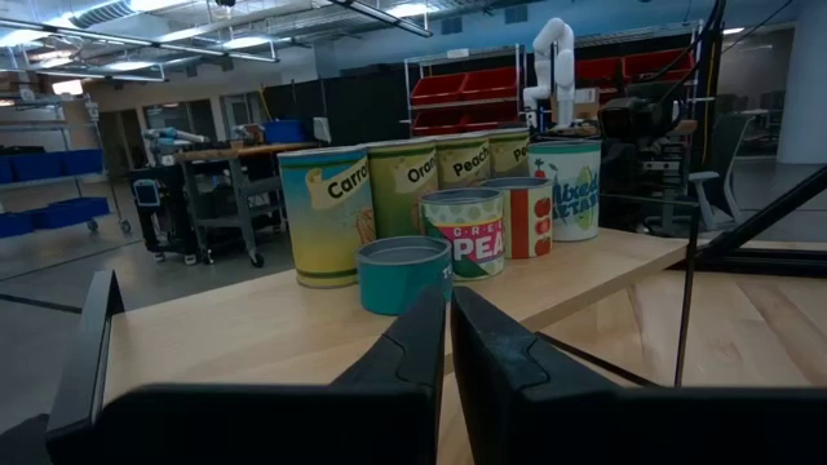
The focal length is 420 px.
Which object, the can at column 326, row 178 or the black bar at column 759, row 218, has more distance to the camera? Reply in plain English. Depth comparison of the can at column 326, row 178 and the black bar at column 759, row 218: the farther is the black bar.
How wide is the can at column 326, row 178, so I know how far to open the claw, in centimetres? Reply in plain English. The can at column 326, row 178 has a width of 6.1 cm.
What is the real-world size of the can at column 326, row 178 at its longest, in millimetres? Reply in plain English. The physical length of the can at column 326, row 178 comes to roughly 98 mm.
